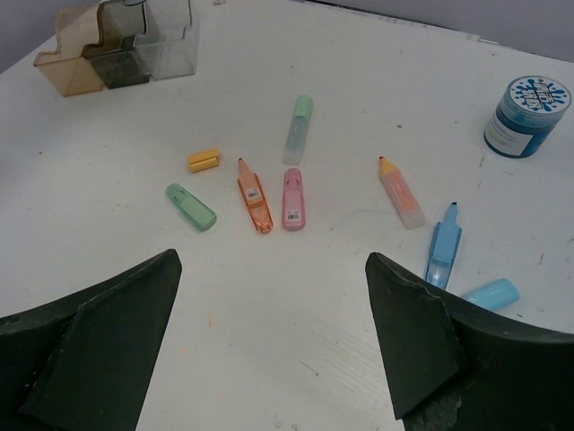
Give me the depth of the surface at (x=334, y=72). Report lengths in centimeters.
53.9 cm
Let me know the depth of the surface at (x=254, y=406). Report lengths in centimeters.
32.0 cm
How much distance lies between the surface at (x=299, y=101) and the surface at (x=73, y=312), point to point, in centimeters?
45.7 cm
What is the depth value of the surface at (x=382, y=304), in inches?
5.0 in
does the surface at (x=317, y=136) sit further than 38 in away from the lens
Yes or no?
no
